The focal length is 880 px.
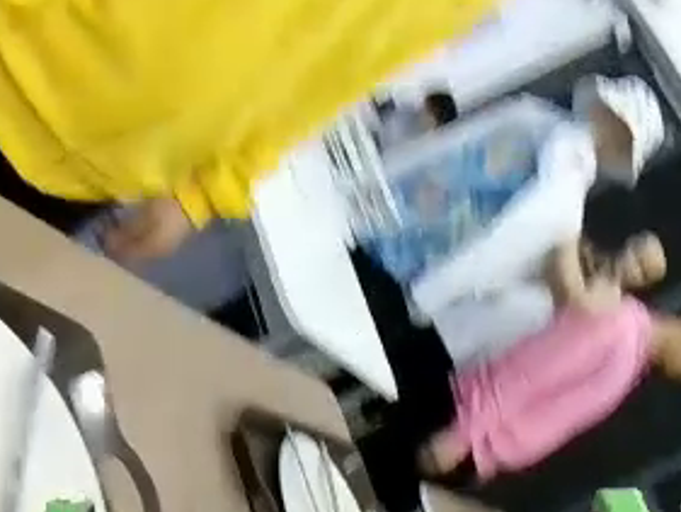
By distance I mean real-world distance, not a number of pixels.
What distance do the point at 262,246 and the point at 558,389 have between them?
1160 mm

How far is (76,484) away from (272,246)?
2.904 feet

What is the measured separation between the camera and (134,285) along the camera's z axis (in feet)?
2.76

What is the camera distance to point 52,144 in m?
0.75

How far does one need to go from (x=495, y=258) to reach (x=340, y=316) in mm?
791

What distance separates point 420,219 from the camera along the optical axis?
2377 millimetres

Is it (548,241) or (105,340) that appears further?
(548,241)

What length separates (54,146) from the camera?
75.3cm

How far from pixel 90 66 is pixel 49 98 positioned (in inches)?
1.97

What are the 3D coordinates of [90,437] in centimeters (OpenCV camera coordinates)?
(-18.4, 13.4, 62.3)

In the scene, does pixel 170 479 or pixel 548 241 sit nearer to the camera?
pixel 170 479

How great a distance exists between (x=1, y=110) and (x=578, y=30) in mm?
3899

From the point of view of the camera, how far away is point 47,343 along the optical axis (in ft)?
1.95

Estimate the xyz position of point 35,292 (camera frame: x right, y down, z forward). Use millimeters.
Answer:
(-240, 28, 664)

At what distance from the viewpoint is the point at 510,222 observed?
7.398ft

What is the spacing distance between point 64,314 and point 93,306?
5.6cm

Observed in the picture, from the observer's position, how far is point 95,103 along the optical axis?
71.5cm

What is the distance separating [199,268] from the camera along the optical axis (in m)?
3.11

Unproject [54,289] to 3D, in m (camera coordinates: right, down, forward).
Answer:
(-0.233, 0.027, 0.691)

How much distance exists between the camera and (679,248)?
377.4 cm
